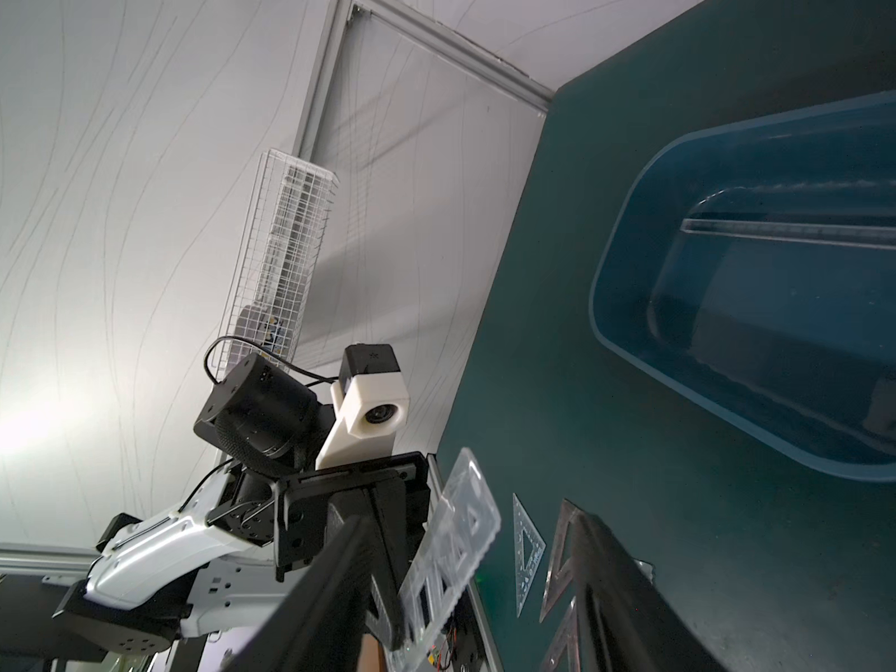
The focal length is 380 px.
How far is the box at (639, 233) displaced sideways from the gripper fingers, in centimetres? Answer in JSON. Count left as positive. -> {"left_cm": -15.8}
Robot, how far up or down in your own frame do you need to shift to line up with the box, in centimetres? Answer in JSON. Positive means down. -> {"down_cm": -1.0}
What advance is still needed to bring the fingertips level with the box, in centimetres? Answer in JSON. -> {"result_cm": 27.3}
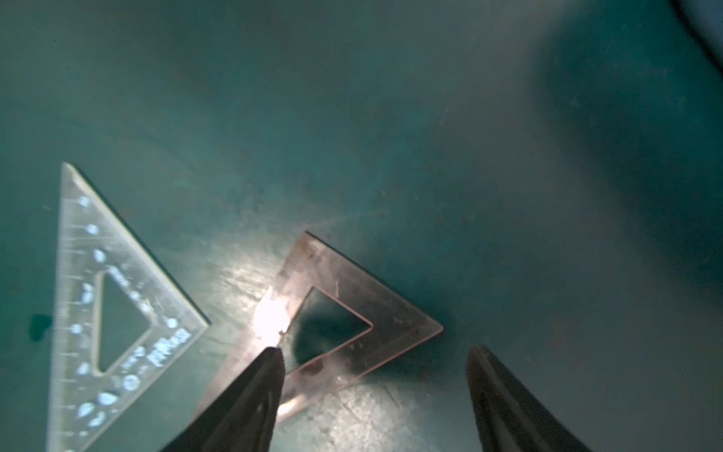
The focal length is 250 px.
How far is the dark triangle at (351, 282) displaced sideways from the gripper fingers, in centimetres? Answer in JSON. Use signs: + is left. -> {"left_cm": 0.8}
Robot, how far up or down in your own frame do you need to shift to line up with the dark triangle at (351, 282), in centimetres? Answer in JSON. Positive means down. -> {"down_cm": -1.3}
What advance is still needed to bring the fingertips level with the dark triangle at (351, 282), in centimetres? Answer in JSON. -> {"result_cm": 2.9}
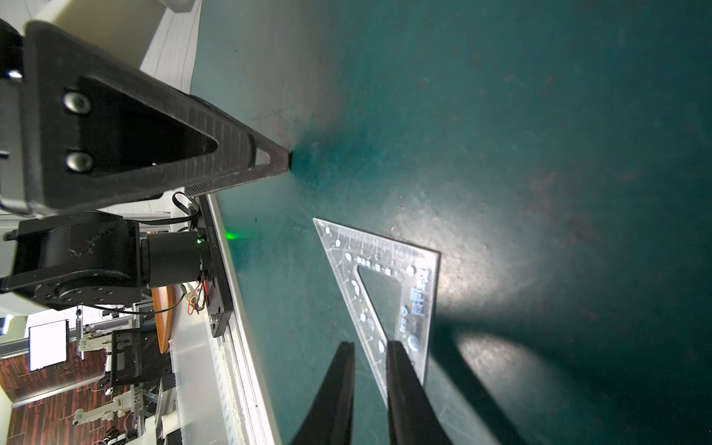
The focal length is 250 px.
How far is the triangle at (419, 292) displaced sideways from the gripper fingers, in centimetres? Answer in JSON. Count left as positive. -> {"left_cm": -2.1}
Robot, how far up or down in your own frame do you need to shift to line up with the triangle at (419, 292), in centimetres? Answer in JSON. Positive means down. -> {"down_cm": -2.4}
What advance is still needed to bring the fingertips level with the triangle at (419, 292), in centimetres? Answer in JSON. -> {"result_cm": 0.8}
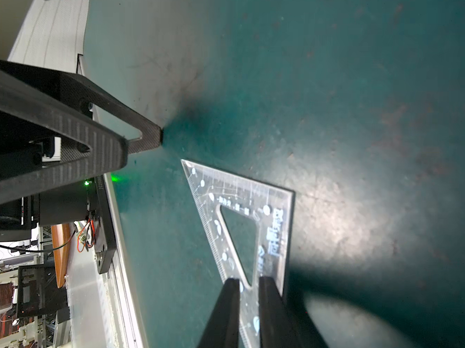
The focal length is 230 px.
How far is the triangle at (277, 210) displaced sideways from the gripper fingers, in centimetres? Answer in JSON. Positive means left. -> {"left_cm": -1.4}
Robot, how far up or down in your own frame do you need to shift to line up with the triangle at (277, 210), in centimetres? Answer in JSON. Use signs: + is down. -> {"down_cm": -2.7}
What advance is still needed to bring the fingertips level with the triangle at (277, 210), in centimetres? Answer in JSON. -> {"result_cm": 1.7}
